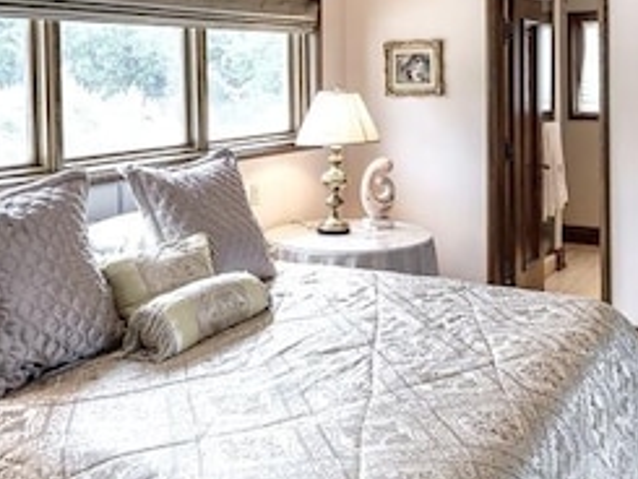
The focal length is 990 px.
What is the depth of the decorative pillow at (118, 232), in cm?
358.3
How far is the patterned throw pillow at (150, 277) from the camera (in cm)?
320.1
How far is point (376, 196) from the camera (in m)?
5.172
